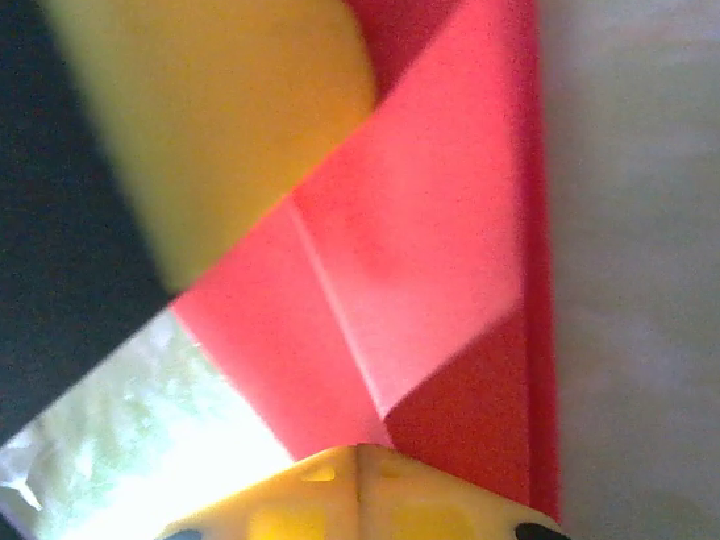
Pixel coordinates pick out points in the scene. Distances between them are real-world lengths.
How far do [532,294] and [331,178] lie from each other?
1.38 inches

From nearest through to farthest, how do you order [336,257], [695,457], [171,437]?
[695,457], [336,257], [171,437]

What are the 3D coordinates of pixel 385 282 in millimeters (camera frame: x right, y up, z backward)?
(4, -2, -82)

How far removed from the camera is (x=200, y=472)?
0.14 metres

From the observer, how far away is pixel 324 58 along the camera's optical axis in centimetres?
6.1

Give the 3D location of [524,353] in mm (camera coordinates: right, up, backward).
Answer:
(23, -12, -72)

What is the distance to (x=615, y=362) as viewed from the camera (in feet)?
0.22

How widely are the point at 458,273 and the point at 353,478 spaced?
0.04 m

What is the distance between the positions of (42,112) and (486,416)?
69mm

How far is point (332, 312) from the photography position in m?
0.09

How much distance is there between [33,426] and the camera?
21.4cm

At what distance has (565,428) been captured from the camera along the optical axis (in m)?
0.07

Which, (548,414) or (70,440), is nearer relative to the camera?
(548,414)

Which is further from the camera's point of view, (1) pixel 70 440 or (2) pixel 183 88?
(1) pixel 70 440

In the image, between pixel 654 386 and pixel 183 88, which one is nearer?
pixel 183 88

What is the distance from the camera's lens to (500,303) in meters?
0.07

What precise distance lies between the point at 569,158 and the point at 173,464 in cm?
13.9

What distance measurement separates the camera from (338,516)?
0.07 m

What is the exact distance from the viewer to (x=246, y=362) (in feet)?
0.37

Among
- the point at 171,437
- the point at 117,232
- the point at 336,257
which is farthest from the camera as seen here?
the point at 171,437

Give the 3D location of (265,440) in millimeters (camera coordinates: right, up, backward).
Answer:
(-22, -39, -117)
